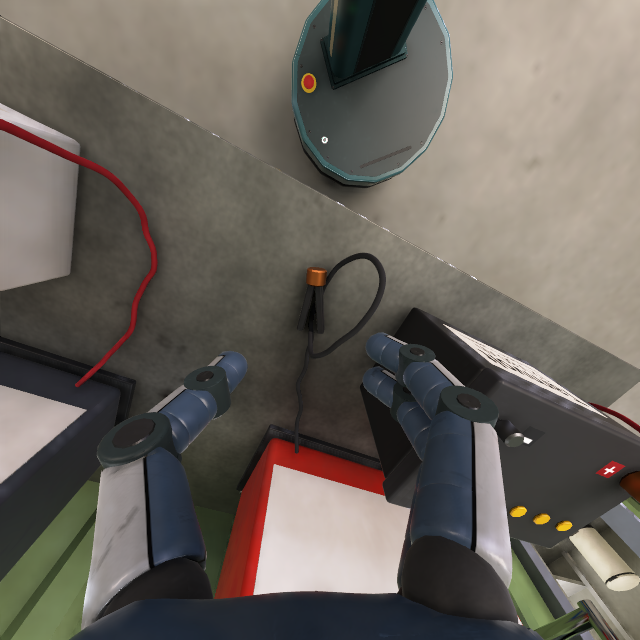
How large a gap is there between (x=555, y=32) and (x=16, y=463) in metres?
1.874

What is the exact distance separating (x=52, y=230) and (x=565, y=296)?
2.004 meters

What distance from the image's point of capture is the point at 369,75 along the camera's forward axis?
751mm

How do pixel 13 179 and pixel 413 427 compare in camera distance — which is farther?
pixel 13 179

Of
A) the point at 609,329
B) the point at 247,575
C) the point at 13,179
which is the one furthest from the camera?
the point at 609,329

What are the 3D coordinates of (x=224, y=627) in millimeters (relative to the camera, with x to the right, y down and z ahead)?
(-12, 39, 30)

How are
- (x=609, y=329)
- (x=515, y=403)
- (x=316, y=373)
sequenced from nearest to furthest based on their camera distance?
(x=515, y=403) → (x=316, y=373) → (x=609, y=329)

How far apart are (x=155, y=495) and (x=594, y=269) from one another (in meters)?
1.977

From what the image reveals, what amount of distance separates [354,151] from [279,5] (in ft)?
1.987

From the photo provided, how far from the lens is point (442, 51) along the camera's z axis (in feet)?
2.405

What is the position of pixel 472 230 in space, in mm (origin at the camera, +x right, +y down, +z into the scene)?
(762, -447, 1177)

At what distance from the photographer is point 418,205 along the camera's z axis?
1.125 metres

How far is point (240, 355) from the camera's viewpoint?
112mm

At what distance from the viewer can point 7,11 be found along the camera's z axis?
0.838 m

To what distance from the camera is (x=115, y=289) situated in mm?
338

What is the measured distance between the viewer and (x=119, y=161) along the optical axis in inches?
10.95

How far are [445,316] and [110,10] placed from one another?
153.0 cm

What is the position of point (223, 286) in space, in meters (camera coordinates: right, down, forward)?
(-0.140, -0.048, 0.341)

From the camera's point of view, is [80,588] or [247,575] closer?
[247,575]

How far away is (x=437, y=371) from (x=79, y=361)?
529 mm

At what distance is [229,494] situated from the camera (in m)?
0.530

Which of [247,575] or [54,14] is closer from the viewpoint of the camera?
[247,575]

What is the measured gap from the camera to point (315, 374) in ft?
1.334
